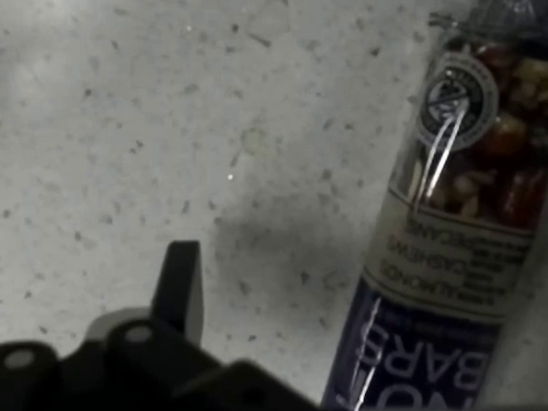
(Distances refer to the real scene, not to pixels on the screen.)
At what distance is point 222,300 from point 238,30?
0.231 ft

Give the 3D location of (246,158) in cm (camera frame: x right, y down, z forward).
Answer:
(-0.7, -1.2, 16.6)

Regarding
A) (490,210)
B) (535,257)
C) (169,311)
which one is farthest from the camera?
(535,257)

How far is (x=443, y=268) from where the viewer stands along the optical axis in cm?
15.1

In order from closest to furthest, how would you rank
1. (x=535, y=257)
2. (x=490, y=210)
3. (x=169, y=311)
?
(x=169, y=311), (x=490, y=210), (x=535, y=257)

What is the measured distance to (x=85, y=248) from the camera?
0.177 metres

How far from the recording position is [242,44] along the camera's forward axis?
0.158 meters

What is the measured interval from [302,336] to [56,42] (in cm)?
9.8

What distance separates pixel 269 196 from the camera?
0.555 ft

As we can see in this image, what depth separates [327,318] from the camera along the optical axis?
0.179 metres

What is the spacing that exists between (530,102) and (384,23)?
0.037 meters

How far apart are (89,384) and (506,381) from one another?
118 millimetres

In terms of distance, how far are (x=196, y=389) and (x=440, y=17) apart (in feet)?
0.308

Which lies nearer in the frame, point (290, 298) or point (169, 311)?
point (169, 311)

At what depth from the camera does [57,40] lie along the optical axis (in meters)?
0.160

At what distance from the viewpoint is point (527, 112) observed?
0.142 m

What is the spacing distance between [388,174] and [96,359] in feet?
0.277

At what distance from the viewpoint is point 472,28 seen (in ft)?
0.459

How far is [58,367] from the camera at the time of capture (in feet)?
0.356

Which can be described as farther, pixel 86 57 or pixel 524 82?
pixel 86 57

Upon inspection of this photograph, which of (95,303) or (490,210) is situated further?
(95,303)

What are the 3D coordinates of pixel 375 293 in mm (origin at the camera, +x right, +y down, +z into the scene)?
(24, 21, 159)

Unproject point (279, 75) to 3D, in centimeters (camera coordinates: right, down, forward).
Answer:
(0.1, -3.1, 15.9)
